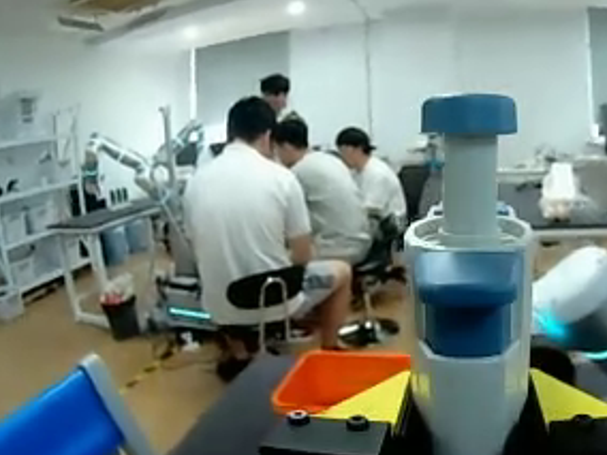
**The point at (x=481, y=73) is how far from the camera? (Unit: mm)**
~4694 mm.

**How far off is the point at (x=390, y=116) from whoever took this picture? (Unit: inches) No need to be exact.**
~206 in.

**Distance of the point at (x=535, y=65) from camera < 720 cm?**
Yes.

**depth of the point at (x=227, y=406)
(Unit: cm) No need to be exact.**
~74 cm.

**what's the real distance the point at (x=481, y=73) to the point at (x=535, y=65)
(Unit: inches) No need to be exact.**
~25 in.

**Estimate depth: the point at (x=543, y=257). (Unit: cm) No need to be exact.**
~311 cm.

